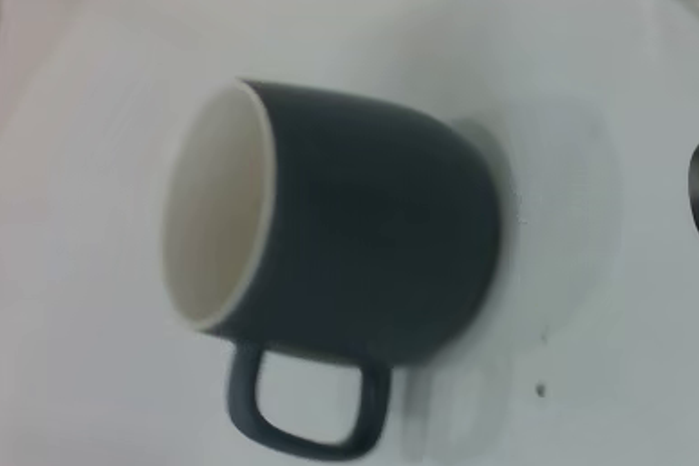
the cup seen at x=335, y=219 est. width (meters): 0.108
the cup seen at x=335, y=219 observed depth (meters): 0.326
